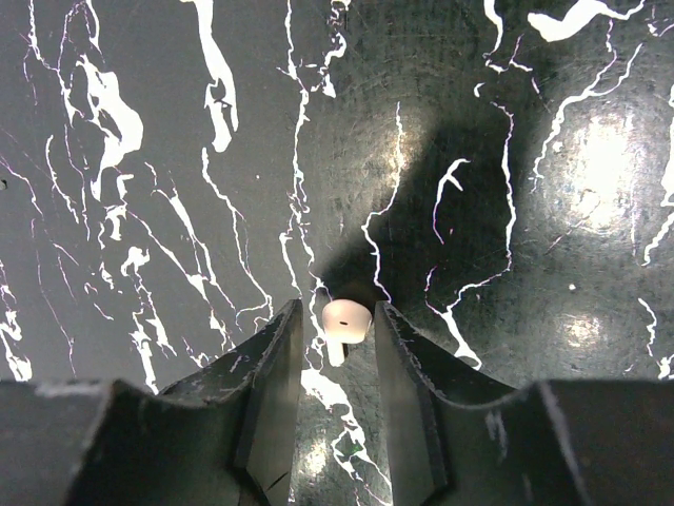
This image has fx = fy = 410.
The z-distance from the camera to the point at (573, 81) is 10.7 centimeters.
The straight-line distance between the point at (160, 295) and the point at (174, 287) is 1.1 centimeters.
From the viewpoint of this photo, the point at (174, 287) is 18.8 centimeters away.
